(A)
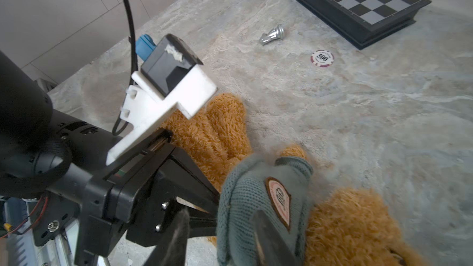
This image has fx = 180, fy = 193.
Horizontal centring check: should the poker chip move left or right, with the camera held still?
left
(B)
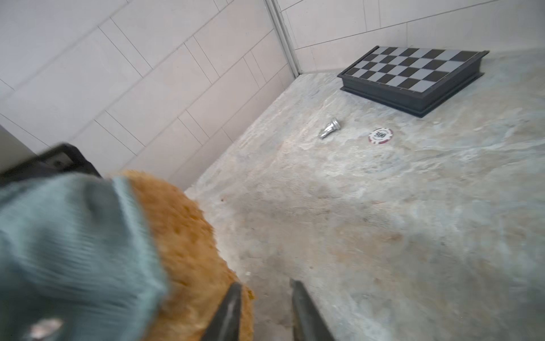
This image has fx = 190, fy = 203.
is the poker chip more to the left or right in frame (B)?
right
